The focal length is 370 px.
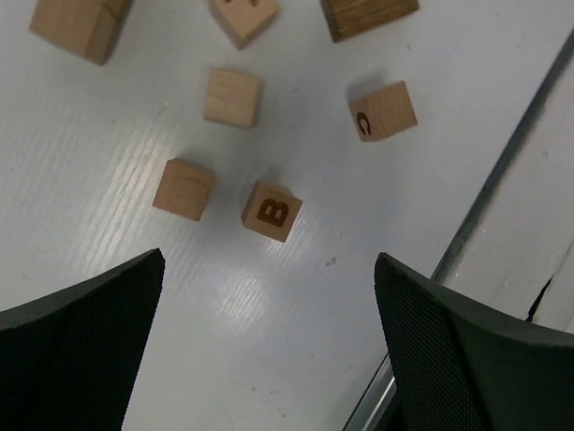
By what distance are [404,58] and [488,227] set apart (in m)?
0.15

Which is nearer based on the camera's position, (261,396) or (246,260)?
(246,260)

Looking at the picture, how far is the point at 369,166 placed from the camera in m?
0.27

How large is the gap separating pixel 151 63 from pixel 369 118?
14.4cm

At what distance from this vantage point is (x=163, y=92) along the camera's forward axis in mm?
235

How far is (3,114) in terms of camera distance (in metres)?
0.22

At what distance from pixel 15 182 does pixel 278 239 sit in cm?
17.2

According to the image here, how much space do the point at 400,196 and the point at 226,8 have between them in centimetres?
17.5

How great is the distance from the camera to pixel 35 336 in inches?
2.90

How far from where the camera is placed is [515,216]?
29.5 centimetres

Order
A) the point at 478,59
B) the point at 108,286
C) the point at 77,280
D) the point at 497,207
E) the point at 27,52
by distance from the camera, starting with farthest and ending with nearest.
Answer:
1. the point at 497,207
2. the point at 478,59
3. the point at 77,280
4. the point at 27,52
5. the point at 108,286

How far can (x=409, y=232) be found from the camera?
0.29 m

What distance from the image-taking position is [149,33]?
22.7cm

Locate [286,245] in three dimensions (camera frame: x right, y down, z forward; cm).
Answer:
(-0.1, 2.2, 27.0)

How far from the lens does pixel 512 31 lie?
0.891ft

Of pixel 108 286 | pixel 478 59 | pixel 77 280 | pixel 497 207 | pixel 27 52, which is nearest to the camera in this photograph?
pixel 108 286

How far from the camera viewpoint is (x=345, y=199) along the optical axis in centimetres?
27.2

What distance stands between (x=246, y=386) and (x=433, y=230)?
0.627 ft

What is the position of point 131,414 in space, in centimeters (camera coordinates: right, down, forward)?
(-11.7, 15.0, 27.2)

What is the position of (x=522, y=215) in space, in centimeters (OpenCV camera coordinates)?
(19.0, 0.0, 29.6)

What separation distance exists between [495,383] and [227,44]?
0.23 meters

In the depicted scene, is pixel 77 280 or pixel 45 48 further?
pixel 77 280

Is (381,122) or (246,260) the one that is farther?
(246,260)
